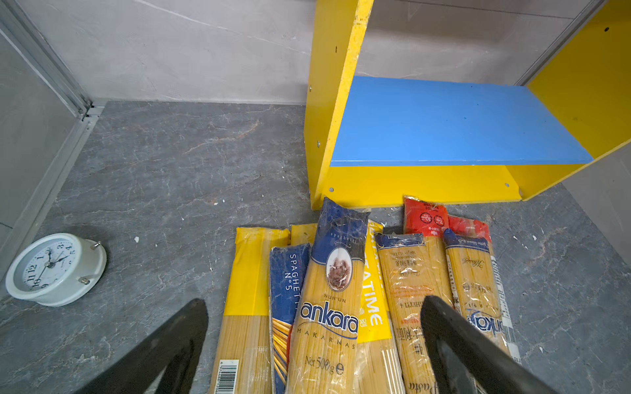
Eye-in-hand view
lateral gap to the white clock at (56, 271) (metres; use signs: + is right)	-0.345
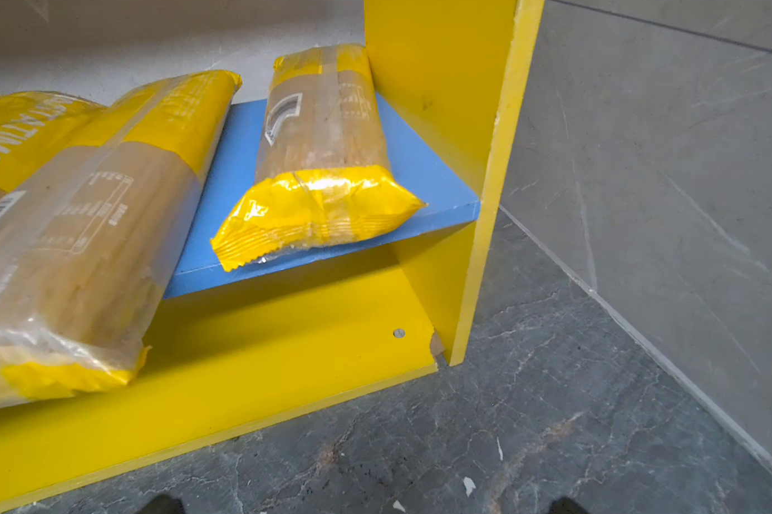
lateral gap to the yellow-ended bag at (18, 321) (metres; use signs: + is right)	-0.099
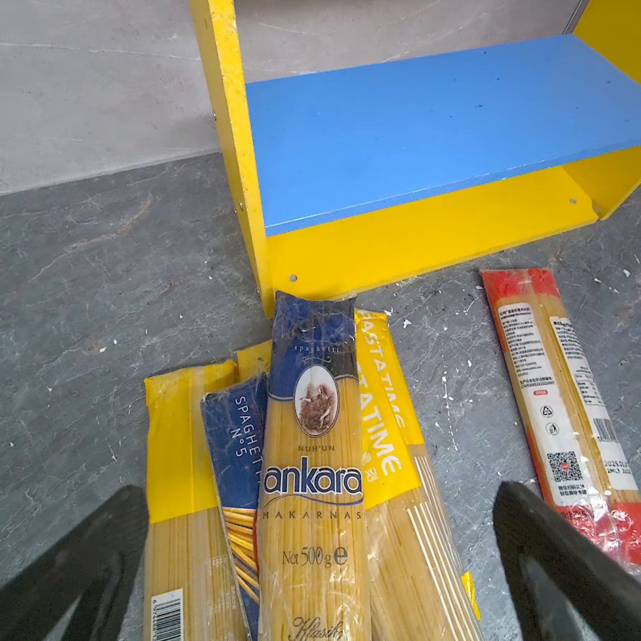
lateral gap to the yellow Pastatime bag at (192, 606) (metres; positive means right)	-0.095
